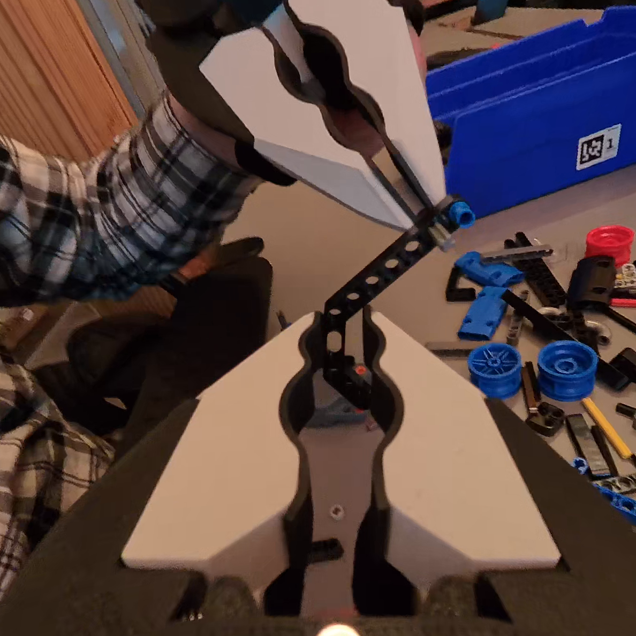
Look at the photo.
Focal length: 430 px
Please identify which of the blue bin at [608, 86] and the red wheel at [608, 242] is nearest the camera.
red wheel
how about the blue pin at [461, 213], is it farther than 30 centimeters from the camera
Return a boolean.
false
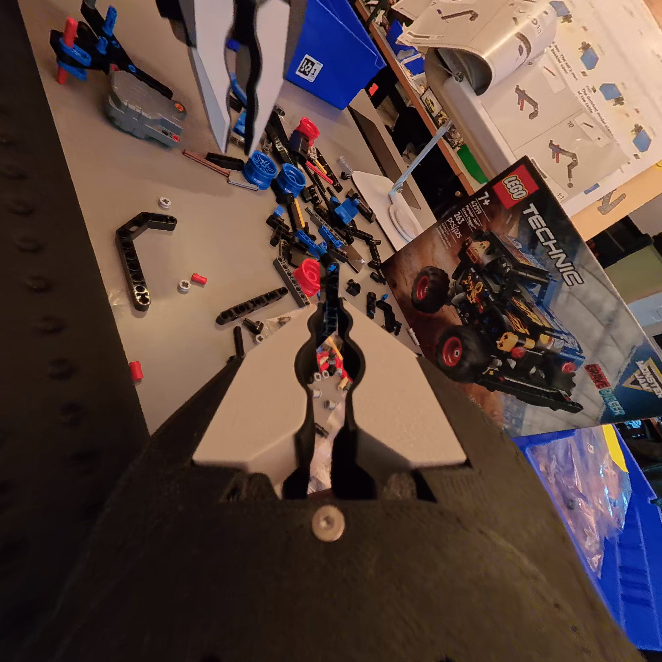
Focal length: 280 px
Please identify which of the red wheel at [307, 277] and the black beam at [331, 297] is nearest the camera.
black beam
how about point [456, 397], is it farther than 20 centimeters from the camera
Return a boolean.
false
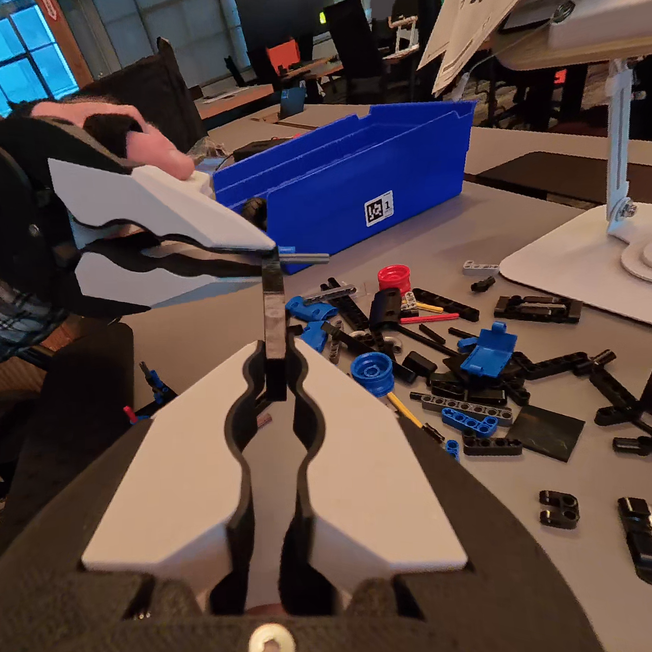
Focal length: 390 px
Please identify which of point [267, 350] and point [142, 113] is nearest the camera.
point [267, 350]
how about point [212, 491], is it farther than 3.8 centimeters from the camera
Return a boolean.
true
